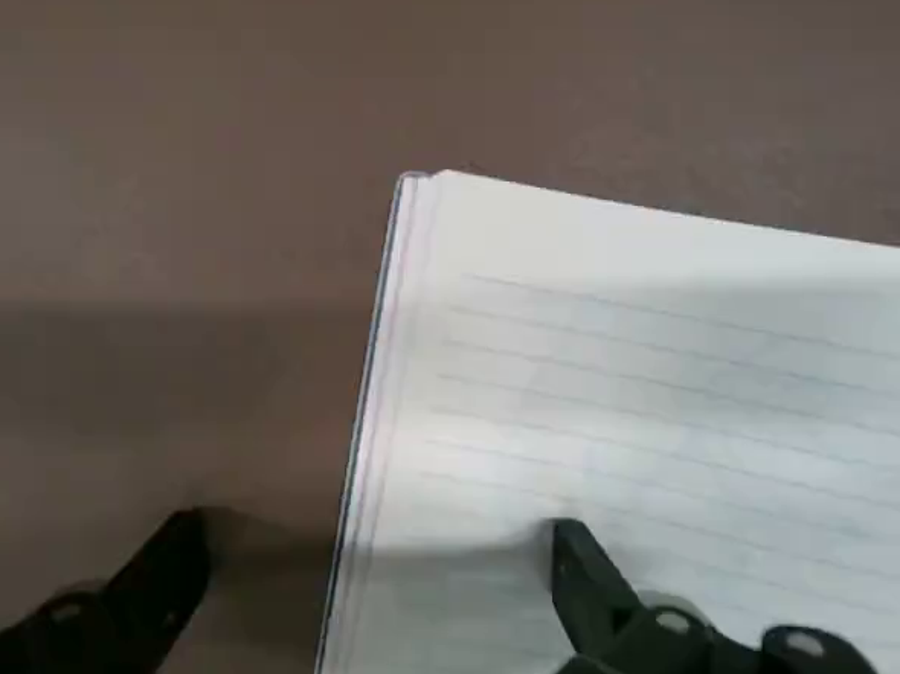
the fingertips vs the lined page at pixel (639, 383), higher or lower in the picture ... lower
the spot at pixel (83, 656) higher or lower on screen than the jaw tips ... lower
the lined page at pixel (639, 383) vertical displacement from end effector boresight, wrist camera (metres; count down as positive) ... -0.041
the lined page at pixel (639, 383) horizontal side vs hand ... right
